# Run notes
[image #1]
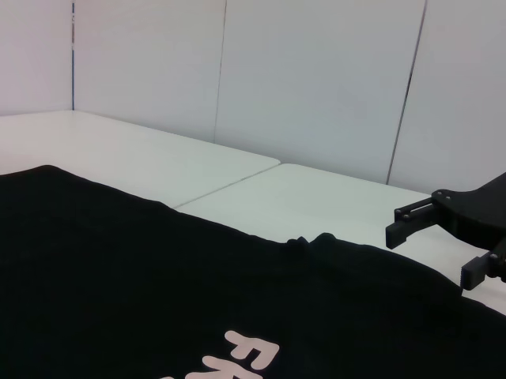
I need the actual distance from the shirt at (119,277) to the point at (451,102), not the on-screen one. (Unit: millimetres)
637

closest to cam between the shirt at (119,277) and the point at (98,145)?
shirt at (119,277)

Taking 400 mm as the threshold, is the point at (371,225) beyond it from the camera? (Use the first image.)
Yep

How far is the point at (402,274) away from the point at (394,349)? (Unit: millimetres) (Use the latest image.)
130

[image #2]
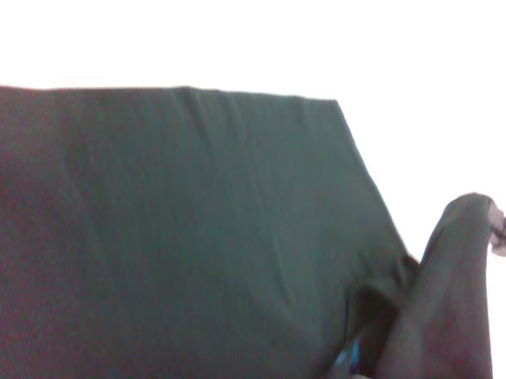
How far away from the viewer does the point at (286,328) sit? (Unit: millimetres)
304

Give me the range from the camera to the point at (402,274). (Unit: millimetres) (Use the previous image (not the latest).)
500

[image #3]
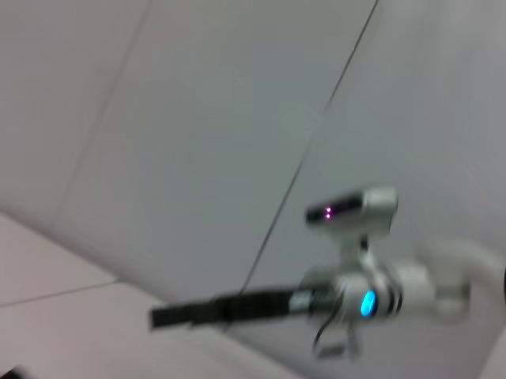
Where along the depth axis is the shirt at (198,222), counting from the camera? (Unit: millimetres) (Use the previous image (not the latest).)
283

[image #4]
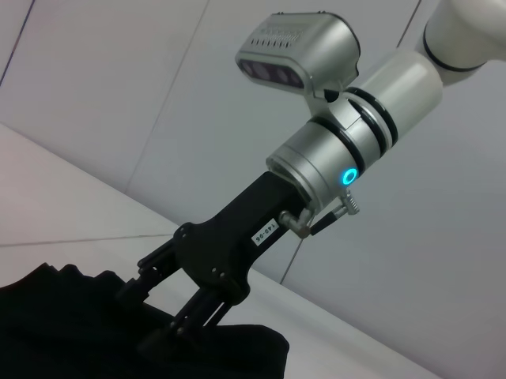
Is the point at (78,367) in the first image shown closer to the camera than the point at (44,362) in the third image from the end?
Nope

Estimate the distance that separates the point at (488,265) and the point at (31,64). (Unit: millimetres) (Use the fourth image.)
976

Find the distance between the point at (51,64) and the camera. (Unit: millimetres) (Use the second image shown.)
246

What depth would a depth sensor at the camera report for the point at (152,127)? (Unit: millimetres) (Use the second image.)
286

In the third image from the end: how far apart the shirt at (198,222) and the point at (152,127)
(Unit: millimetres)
63

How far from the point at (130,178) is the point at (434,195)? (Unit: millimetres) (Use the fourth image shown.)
585

